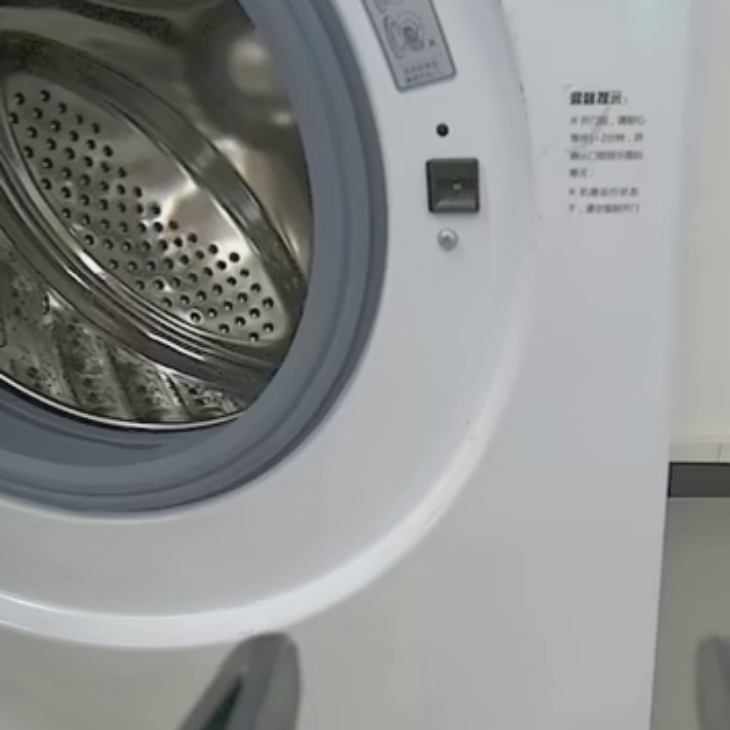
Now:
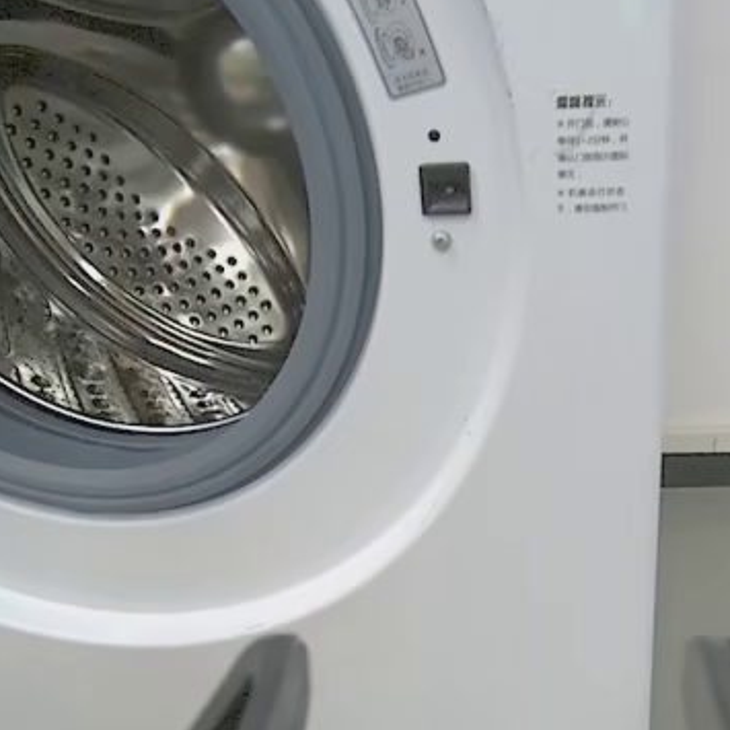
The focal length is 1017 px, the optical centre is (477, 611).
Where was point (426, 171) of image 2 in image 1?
[434, 166]
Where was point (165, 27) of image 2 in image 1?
[173, 18]
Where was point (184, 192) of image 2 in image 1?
[187, 186]
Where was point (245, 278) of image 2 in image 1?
[247, 275]
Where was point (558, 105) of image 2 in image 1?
[572, 101]
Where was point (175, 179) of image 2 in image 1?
[179, 173]
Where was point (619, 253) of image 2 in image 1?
[631, 256]
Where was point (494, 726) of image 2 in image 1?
out of view
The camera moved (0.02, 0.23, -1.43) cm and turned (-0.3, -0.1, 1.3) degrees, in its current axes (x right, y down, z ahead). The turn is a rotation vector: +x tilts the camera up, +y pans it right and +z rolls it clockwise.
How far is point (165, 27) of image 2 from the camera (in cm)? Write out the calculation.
In image 1: (173, 18)
Lens distortion: small
Corrected for the turn = (173, 18) rotated by (0.3, 0.1, -1.3) degrees = (161, 18)
Parallax in y = 18 − 27 = -9 px, too small to triangulate
Depth ≈ 76.1 cm
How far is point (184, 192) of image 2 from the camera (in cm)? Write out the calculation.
In image 1: (187, 186)
Lens distortion: small
Corrected for the turn = (187, 186) rotated by (0.3, 0.1, -1.3) degrees = (179, 187)
Parallax in x = 179 − 184 = -5 px, too small to triangulate
Depth ≈ 83.1 cm
